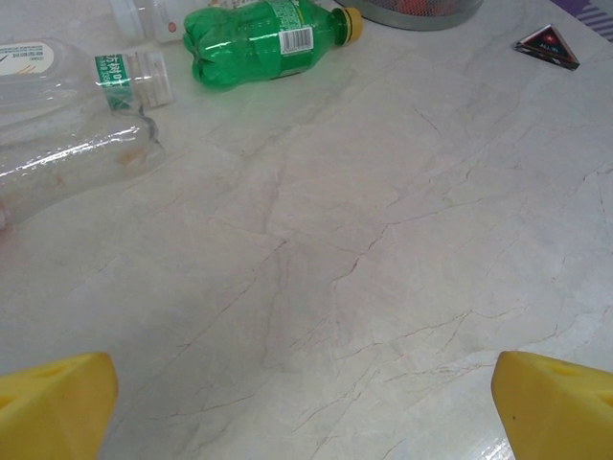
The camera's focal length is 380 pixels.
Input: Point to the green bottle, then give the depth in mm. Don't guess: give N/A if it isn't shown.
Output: [269, 39], 303 mm
